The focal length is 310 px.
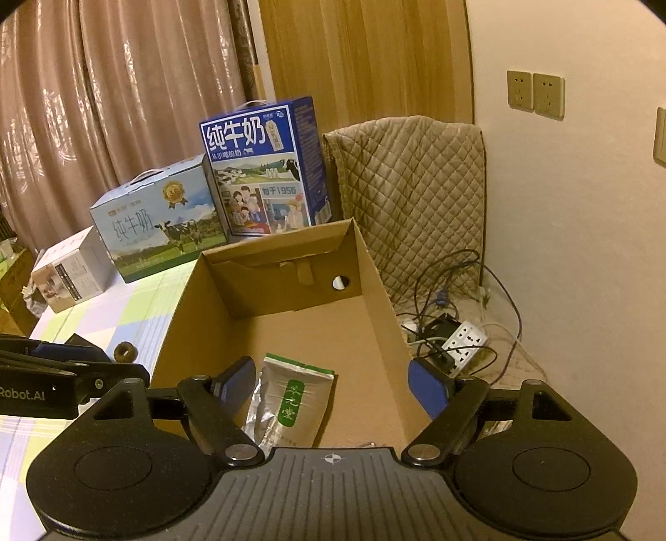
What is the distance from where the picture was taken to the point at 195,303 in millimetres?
347

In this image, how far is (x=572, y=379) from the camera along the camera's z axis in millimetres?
539

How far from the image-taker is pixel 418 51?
55.7 centimetres

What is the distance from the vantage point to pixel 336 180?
25.71 inches

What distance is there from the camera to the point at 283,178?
1.827 feet

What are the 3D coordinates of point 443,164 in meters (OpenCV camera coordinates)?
(0.268, -0.303, 0.684)

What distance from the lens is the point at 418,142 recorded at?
0.650 m

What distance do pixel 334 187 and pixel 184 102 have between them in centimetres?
107.8

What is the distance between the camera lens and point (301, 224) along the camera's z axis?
61.2cm

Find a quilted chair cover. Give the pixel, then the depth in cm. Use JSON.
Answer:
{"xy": [408, 199], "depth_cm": 71.4}

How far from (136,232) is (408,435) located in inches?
24.58

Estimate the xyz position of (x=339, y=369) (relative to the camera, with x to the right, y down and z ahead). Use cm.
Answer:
(0.8, 9.9, 37.3)

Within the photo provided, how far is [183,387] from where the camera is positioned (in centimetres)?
8.5

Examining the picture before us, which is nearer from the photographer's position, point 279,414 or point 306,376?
point 279,414

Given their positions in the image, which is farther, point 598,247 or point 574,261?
point 574,261

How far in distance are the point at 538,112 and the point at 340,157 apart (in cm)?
44.7

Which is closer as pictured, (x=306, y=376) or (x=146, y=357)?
(x=306, y=376)

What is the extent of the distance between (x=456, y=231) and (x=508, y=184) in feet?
0.645
